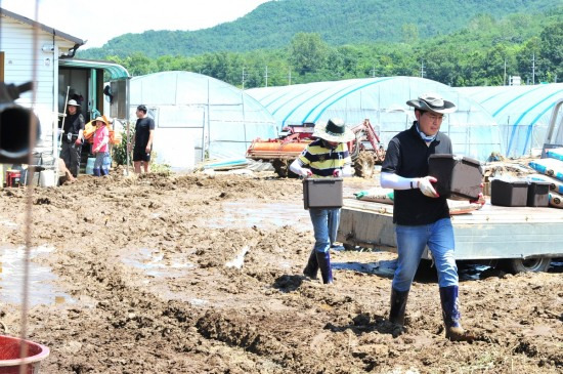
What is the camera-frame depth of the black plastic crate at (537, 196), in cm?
1197.7
